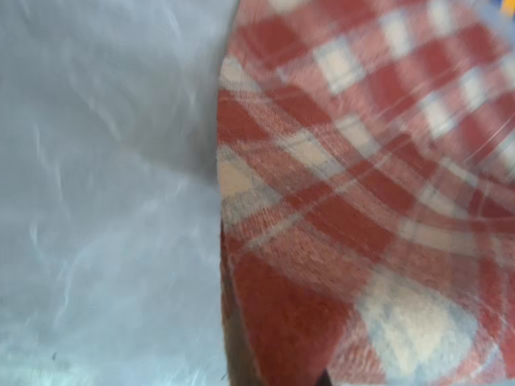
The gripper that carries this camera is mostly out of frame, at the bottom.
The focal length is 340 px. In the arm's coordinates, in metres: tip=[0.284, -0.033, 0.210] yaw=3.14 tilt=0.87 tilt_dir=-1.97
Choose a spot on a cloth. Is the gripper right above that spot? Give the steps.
Cloth: at (377, 157)
Going straight down, the gripper lands at: (196, 338)
Error right in the picture ~ 0.150 m
Error up in the picture ~ 0.147 m
Picture right, in the arm's axes = (cos(yaw), sin(yaw)) = (cos(3.14), sin(3.14)) = (-1.000, 0.002)
Picture up, in the arm's axes = (-sin(yaw), cos(yaw)) = (-0.002, -1.000)
Move = error right * picture right + error up * picture up = 0.150 * (-1.000, 0.002) + 0.147 * (-0.002, -1.000) = (-0.150, -0.147) m
New position = tip + move = (0.284, -0.033) + (-0.150, -0.147) = (0.134, -0.180) m
Distance to move = sqrt((-0.150)**2 + (-0.147)**2) = 0.210 m
Lined up (within 0.02 m)? 0.210 >= 0.02, so no
